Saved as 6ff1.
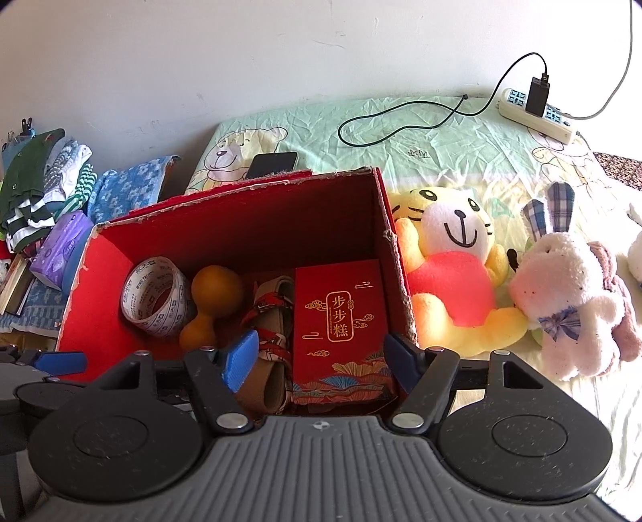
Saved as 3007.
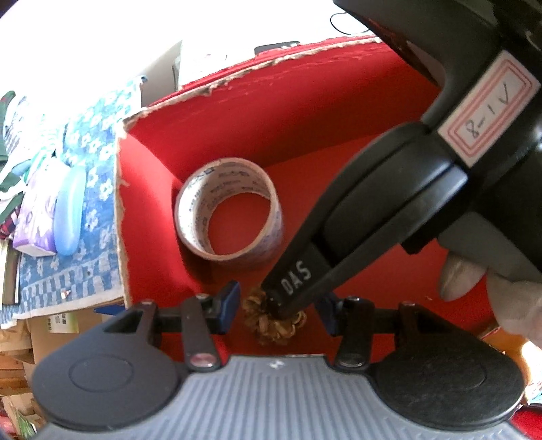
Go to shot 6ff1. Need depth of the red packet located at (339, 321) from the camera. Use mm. 247 mm
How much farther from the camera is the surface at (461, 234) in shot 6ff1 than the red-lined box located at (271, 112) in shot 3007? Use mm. 64 mm
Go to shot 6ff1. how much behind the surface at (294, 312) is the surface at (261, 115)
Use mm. 278 mm
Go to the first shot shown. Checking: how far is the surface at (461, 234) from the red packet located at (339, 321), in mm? 128 mm
